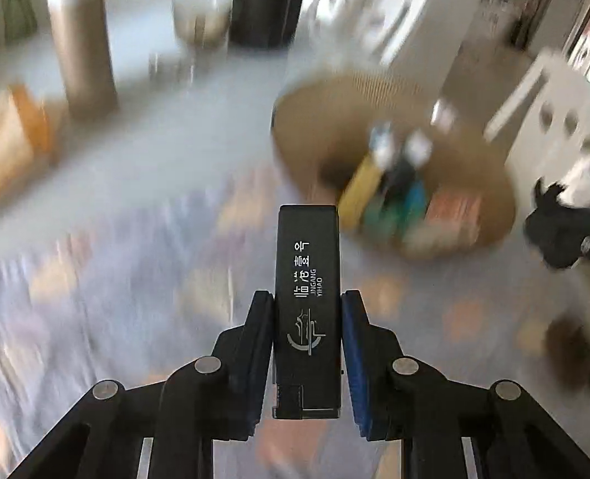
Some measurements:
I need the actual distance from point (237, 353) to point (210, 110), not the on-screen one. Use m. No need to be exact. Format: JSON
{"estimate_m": 0.39}

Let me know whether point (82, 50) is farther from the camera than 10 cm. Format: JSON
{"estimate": true}

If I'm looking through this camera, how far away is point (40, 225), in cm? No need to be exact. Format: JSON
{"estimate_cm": 27}

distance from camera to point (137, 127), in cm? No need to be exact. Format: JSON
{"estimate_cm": 37}

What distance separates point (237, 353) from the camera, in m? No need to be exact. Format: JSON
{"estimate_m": 0.09}

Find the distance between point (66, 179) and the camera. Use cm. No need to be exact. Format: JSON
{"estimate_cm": 31}

